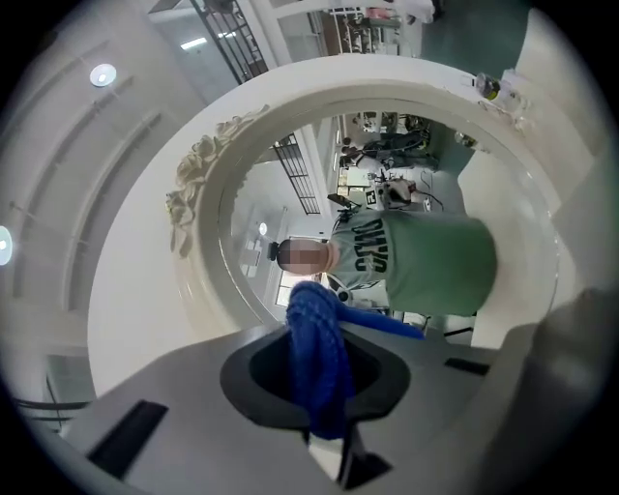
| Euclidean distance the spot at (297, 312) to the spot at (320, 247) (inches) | 22.8 |
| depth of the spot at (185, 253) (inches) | 5.0 |
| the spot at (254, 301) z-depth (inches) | 5.4 |
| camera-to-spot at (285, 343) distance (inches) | 3.2 |
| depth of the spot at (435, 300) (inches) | 16.7 |
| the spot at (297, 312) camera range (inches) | 3.6 |
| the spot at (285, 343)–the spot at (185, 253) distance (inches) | 5.3 |
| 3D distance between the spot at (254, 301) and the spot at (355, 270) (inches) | 19.3 |
